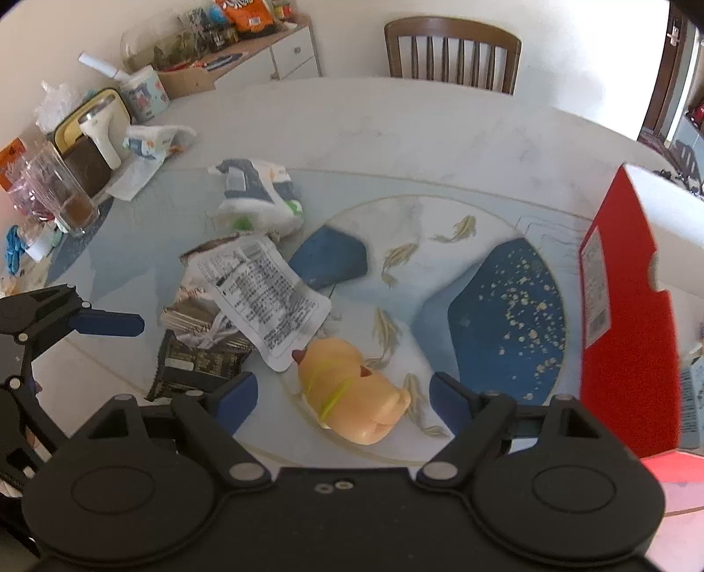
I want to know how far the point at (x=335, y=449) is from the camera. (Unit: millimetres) Around 205 mm.
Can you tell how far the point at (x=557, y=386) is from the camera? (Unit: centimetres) Around 20.2 cm.
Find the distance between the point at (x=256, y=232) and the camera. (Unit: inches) Around 10.8 in.
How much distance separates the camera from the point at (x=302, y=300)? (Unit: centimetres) Around 25.9 cm.
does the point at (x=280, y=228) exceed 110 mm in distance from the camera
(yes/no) Yes.
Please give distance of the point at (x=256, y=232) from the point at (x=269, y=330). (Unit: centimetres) Around 9.1 cm.
